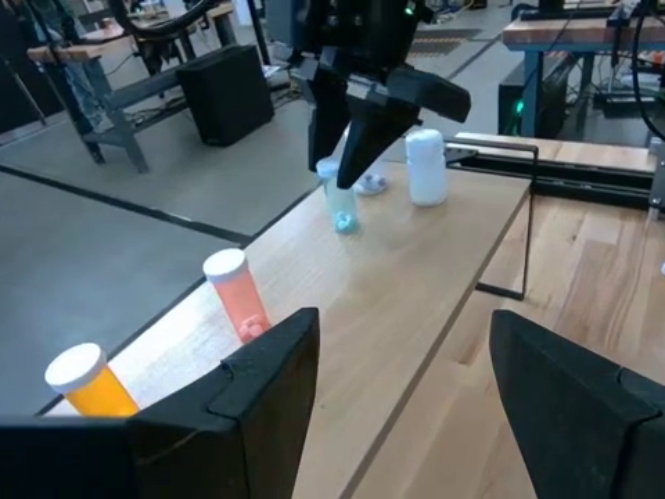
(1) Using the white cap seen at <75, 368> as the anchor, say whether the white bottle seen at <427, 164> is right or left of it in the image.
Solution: right
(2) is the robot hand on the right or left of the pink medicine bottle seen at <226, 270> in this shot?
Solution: right
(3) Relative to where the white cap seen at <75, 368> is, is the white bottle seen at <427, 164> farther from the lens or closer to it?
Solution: farther
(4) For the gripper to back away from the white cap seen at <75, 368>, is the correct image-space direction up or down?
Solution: up
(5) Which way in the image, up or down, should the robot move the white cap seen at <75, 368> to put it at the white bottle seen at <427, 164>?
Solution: up
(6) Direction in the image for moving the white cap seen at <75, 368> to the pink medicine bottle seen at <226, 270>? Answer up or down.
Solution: up
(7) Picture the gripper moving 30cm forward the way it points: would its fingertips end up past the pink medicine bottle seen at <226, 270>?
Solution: Yes
